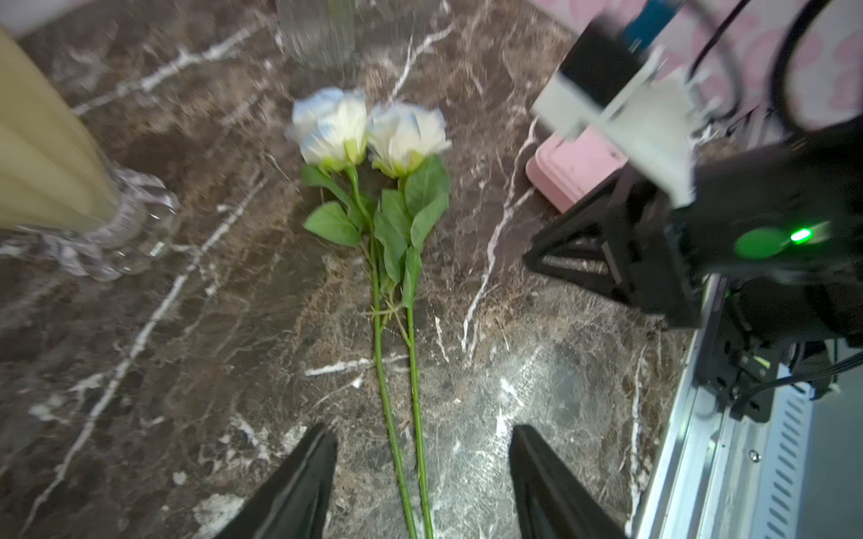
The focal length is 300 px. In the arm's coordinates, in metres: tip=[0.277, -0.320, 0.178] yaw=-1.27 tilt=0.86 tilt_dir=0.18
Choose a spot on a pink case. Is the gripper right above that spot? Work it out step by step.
Pink case: at (567, 167)
Going straight down, the gripper lands at: (395, 416)
Offset right in the picture ≈ 0.169 m
Offset up in the picture ≈ 0.217 m
Picture right, in the arm's axes = (cos(yaw), sin(yaw)) = (cos(-1.27), sin(-1.27)) = (0.296, -0.955)
Picture up, in the arm's axes = (-sin(yaw), cos(yaw)) = (0.955, 0.296)
Move = offset right × picture right + offset up × picture up = 0.169 × (0.296, -0.955) + 0.217 × (0.955, 0.296) = (0.257, -0.097) m
New position = tip + move = (0.277, -0.320) + (0.257, -0.097) = (0.534, -0.417) m
Length of the move = √(0.257² + (-0.097)²) = 0.275 m
Lined up (within 0.02 m)? 0.275 ≥ 0.02, so no
